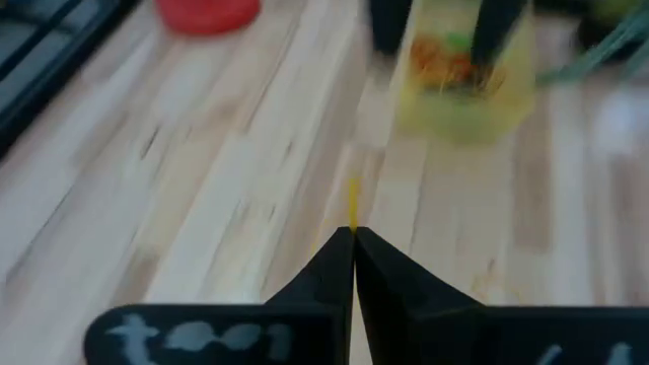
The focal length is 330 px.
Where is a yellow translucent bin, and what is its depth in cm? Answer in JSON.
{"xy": [462, 106], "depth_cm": 31.6}
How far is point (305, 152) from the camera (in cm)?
36.4
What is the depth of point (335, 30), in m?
0.457
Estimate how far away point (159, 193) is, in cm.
34.0
